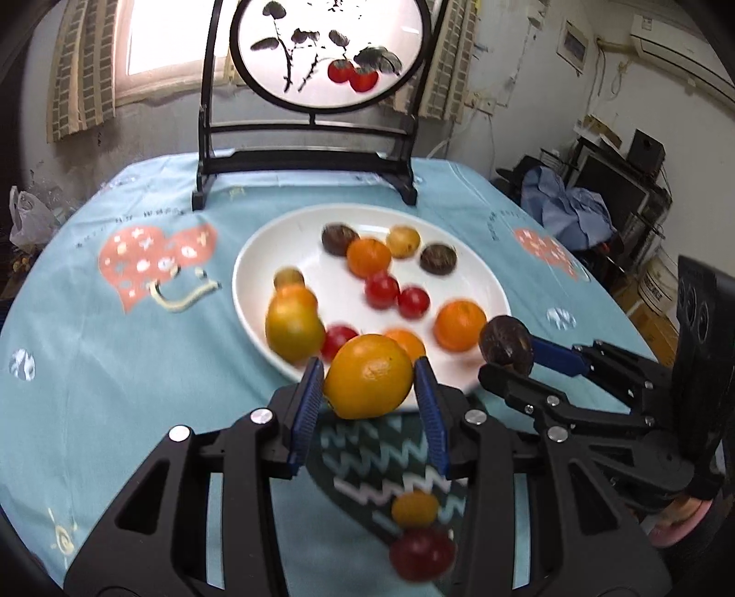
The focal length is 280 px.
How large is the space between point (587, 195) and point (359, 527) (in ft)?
4.878

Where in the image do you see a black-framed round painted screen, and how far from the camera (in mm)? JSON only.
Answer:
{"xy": [317, 60], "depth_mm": 312}

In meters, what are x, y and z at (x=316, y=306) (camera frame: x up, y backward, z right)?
(-0.011, -0.210, -0.039)

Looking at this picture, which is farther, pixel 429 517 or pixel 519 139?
pixel 519 139

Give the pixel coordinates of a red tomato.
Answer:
[422,554]

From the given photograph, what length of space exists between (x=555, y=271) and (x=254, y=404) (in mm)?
441

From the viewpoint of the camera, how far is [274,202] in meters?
0.370

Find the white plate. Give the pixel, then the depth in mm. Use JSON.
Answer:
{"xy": [257, 256], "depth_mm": 251}

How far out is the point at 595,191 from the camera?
3.413 ft

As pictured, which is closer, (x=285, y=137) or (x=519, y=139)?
(x=285, y=137)

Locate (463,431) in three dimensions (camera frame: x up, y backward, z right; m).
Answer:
(-0.040, -0.071, 0.027)

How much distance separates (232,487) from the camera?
4.5cm

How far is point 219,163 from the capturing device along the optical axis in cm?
36.7

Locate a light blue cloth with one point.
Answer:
(92, 376)

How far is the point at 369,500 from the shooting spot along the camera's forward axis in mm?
142

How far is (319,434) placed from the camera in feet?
0.546

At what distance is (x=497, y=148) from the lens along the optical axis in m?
1.163

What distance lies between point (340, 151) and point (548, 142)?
1375mm

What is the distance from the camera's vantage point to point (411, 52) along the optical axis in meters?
0.311

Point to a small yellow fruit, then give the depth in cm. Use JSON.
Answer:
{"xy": [414, 508], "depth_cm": 12.6}

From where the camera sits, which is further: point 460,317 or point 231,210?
point 231,210

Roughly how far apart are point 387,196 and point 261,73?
0.991ft
